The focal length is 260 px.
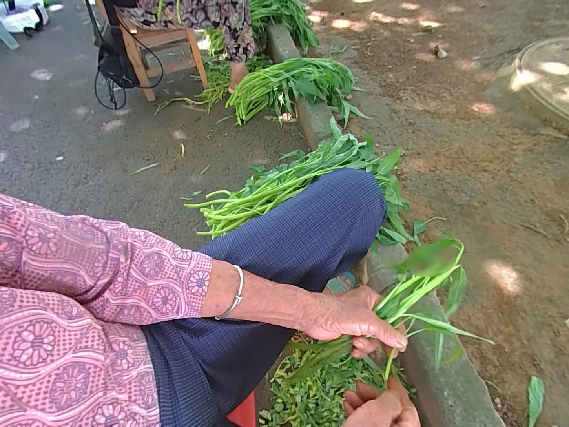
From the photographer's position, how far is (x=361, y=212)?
0.339 metres

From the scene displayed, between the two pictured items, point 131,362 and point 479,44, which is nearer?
point 131,362

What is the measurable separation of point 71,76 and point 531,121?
2.125 metres

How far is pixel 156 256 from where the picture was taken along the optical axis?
283 millimetres

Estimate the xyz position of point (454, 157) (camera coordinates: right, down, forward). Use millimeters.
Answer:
(620, -203, 951)

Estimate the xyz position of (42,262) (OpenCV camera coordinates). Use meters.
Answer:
(-0.188, 0.038, 0.203)

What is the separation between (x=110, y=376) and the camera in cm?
21.1

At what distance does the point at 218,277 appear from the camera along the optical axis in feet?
0.962

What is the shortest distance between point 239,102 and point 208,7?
0.333 meters

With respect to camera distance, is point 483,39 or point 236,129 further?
point 483,39

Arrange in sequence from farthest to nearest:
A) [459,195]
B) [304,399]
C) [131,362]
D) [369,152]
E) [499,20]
[499,20]
[459,195]
[369,152]
[304,399]
[131,362]

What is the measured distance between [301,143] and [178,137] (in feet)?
1.683

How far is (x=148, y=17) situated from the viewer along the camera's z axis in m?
0.922

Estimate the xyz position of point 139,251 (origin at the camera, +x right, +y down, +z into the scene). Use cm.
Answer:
(-15.3, 4.0, 27.5)

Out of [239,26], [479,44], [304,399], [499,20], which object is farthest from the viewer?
[499,20]

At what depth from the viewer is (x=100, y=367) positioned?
8.06 inches

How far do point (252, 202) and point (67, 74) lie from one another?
1.436 m

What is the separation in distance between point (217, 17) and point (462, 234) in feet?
3.730

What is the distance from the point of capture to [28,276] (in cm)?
19.6

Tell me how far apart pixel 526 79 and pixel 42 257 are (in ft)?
5.381

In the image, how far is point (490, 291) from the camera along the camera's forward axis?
0.683m

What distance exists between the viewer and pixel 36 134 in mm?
1091

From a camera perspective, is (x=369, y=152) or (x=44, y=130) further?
(x=44, y=130)
